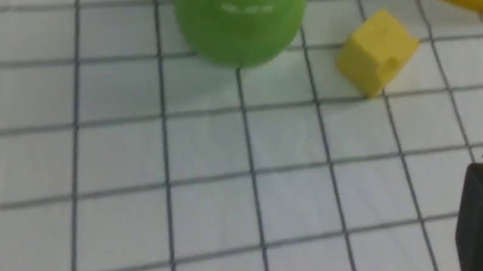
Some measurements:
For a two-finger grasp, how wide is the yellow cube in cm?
~4.8 cm

